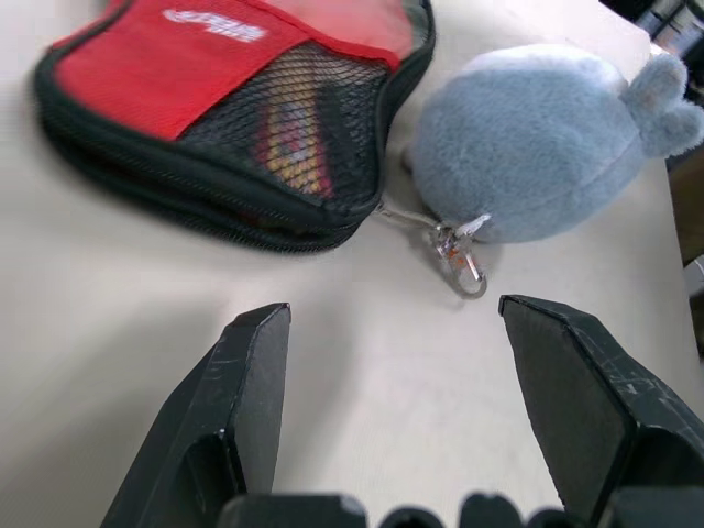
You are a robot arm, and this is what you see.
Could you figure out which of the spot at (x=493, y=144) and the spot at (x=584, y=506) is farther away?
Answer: The spot at (x=493, y=144) sits farther back.
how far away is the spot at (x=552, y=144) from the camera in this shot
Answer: Depth: 14.8 centimetres.
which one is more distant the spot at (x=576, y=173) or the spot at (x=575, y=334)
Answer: The spot at (x=576, y=173).
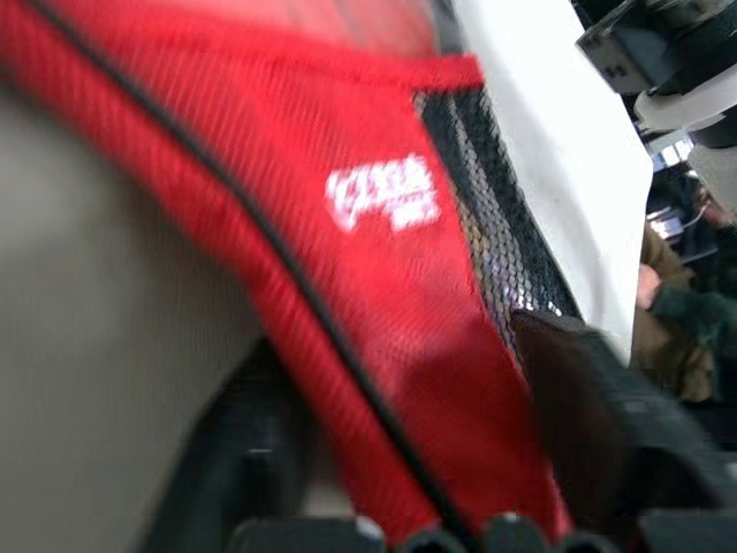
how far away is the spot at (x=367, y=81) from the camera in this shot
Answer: Depth: 11.6 centimetres.
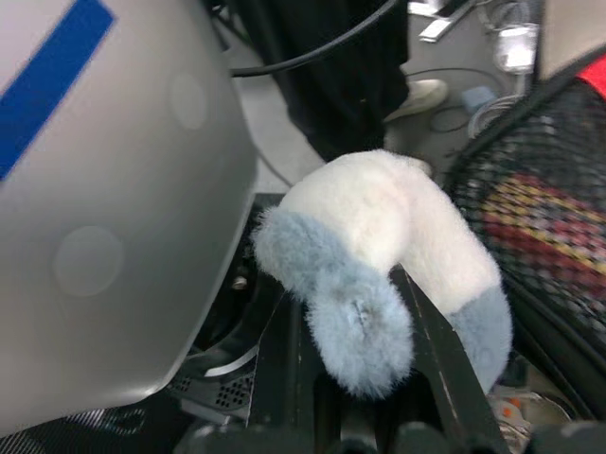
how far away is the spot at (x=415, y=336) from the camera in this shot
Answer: Depth: 6.5 centimetres.
